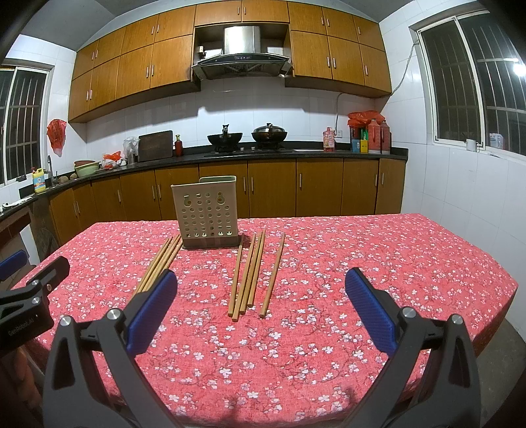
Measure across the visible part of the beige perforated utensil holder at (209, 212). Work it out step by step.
True size ~ 12.8 cm
Opposite edges: (176, 216), (237, 211)
Size in the image = sqrt((237 - 176)**2 + (216 - 211)**2) = 61 px
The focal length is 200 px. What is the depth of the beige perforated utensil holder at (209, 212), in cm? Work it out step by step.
Depth = focal length * true size / size in the image = 200 * 12.8 / 61 = 42.0 cm
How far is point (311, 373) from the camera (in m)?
0.16
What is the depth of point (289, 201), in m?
1.61
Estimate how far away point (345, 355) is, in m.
0.17
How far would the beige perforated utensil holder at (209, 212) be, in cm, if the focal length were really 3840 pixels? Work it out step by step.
Depth = focal length * true size / size in the image = 3840 * 12.8 / 61 = 805.8 cm
